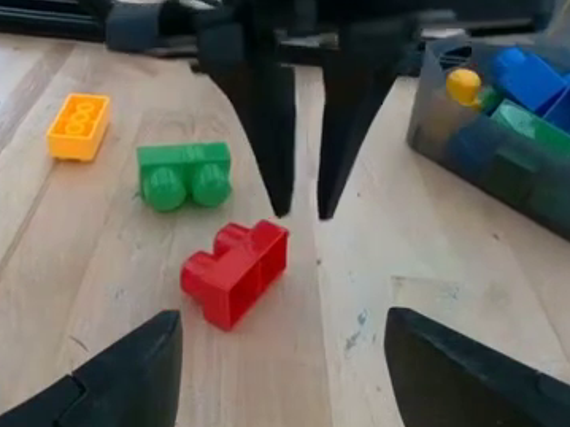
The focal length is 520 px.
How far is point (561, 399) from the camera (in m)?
0.065
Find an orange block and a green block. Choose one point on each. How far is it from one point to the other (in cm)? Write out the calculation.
Orange block: pixel (77, 132), depth ≈ 37.5 cm
Green block: pixel (183, 169), depth ≈ 34.5 cm
Gap in the image plane ≈ 8.7 cm
Depth gap = 37.5 - 34.5 = 3.0 cm
Total distance = √(gap in the image plane² + depth gap²) = √(8.7² + 3.0²) = 9.2 cm
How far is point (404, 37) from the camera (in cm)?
18.3
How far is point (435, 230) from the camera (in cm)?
36.4
